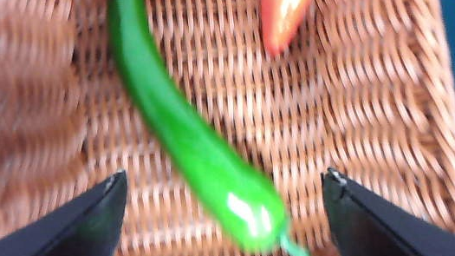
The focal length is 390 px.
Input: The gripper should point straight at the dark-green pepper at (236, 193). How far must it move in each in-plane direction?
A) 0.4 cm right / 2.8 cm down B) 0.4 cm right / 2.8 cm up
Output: A)
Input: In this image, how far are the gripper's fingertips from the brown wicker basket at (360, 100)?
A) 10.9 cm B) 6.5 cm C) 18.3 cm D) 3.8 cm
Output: A)
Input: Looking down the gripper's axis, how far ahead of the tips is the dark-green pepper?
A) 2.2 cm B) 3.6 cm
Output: B)
